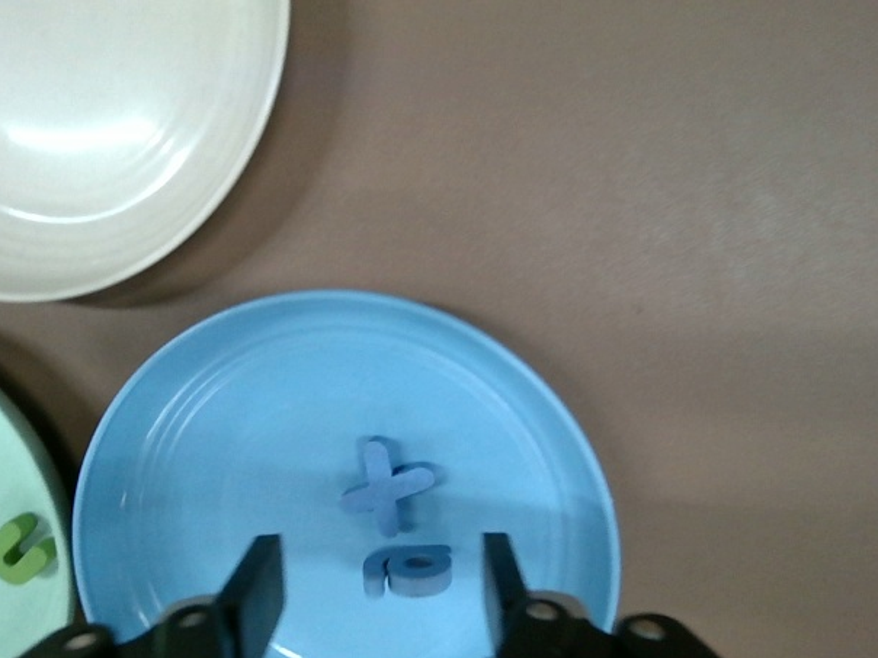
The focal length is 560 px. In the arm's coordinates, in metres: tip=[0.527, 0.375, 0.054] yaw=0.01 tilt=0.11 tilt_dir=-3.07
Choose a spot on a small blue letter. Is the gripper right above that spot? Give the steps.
Small blue letter: at (409, 570)
Where the gripper would land: (402, 496)
Gap right in the picture ≈ 0.003 m
Gap up in the picture ≈ -0.026 m
Picture right, in the arm's axes = (cos(yaw), sin(yaw)) = (cos(0.01), sin(0.01)) = (1.000, 0.010)
Picture up, in the arm's axes = (-sin(yaw), cos(yaw)) = (-0.010, 1.000)
Move = gap right · picture right + gap up · picture up = 0.003 · (1.000, 0.010) + (-0.026) · (-0.010, 1.000) = (0.003, -0.026) m
Target = tip + move = (0.527, 0.375) + (0.003, -0.026) = (0.530, 0.349) m
Distance to move = √(0.003² + (-0.026)²) = 0.026 m
Lined up (within 0.02 m)? 0.026 ≥ 0.02, so no
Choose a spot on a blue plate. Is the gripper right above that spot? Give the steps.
Blue plate: at (228, 436)
Where the gripper would land: (402, 496)
Gap right in the picture ≈ -0.067 m
Gap up in the picture ≈ 0.022 m
Picture right, in the arm's axes = (cos(yaw), sin(yaw)) = (cos(0.01), sin(0.01)) = (1.000, 0.010)
Picture up, in the arm's axes = (-sin(yaw), cos(yaw)) = (-0.010, 1.000)
Move = gap right · picture right + gap up · picture up = -0.067 · (1.000, 0.010) + 0.022 · (-0.010, 1.000) = (-0.067, 0.021) m
Target = tip + move = (0.527, 0.375) + (-0.067, 0.021) = (0.460, 0.396) m
Distance to move = √((-0.067)² + 0.021²) = 0.070 m
Lined up (within 0.02 m)? 0.070 ≥ 0.02, so no
